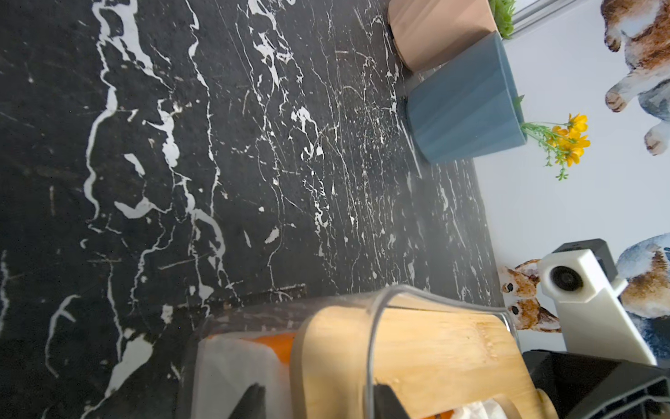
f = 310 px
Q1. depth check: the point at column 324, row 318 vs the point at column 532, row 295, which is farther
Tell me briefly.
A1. The point at column 532, row 295.

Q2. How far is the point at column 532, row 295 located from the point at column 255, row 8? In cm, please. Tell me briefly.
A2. Somewhere around 72.7 cm.

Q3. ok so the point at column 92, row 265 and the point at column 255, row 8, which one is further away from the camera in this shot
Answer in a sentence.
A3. The point at column 255, row 8 is further away.

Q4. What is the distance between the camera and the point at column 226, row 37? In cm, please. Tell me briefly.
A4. Roughly 20.8 cm.

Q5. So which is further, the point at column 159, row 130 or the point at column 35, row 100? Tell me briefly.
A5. The point at column 159, row 130, I'd say.

